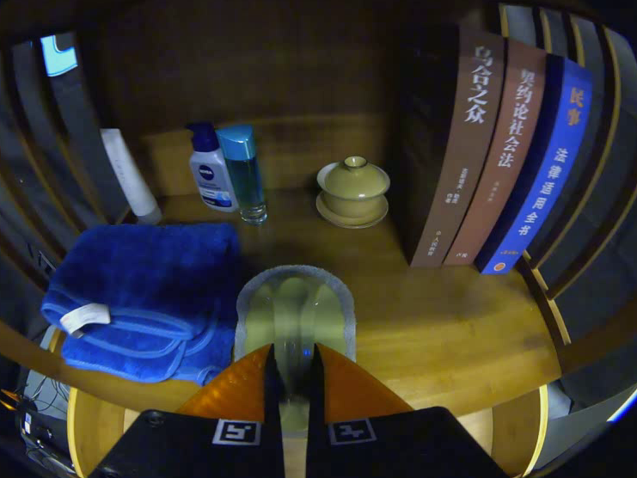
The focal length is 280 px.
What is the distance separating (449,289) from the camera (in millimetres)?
267

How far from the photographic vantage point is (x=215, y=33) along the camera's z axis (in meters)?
0.219

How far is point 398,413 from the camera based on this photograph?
66 millimetres

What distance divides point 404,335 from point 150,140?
41.8cm

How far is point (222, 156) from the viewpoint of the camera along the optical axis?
0.982 ft

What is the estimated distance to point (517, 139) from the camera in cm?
16.4

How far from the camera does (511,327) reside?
0.730ft

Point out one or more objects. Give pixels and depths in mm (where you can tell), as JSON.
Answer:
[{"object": "clear glass", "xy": [296, 316]}, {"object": "worktop", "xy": [453, 325], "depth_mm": 236}]

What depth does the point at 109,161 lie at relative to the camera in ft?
0.948

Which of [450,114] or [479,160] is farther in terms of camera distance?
[479,160]

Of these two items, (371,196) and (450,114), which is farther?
(371,196)

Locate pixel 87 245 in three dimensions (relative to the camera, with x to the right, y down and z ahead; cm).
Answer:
(-23.3, 0.9, 21.4)

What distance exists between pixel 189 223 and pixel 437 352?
1.149 ft

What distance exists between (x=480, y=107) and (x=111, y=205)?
17.07 inches

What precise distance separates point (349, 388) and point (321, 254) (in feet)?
0.735

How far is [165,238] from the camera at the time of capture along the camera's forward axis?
248mm

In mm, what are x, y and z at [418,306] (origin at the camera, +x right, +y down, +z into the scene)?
(98, 75, 255)

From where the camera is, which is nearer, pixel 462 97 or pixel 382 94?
pixel 462 97
